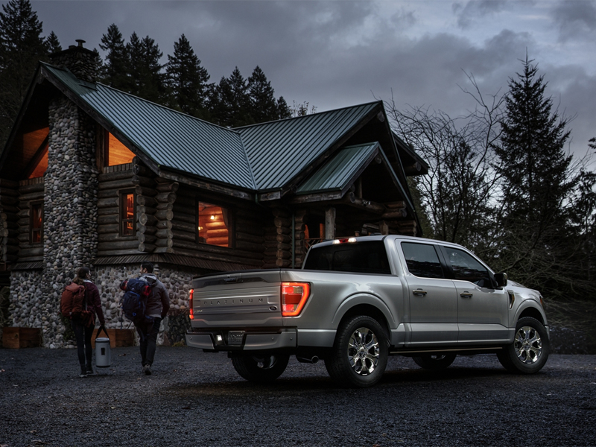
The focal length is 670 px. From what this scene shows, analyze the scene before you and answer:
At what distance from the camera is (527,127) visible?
133 ft

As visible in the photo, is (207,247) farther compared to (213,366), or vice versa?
(207,247)

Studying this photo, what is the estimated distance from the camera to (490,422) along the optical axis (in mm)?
6379

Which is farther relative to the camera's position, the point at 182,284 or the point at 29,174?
the point at 29,174

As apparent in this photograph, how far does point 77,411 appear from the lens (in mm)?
7418

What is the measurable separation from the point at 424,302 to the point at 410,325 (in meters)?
0.43

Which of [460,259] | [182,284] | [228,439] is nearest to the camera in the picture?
[228,439]

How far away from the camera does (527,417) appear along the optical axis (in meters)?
6.62

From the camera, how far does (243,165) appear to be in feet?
77.3

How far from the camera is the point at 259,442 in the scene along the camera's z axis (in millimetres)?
5504

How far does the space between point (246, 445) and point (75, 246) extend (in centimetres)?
1695

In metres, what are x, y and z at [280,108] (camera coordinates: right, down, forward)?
(-1.50, -9.87, 57.84)

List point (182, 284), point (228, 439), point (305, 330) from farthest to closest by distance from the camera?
point (182, 284), point (305, 330), point (228, 439)

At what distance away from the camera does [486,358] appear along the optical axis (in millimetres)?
15367

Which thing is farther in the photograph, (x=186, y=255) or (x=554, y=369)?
(x=186, y=255)

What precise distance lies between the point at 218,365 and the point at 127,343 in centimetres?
687

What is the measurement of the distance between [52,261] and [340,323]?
600 inches

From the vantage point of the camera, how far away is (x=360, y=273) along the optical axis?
9.31m

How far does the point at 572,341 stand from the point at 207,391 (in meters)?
24.4

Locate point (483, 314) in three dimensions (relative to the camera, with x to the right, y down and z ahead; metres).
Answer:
(2.92, 1.43, 10.59)

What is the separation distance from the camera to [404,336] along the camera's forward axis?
944 centimetres

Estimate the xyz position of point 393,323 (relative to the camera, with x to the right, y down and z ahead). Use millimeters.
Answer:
(1324, 1386, 9328)

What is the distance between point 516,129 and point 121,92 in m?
25.9
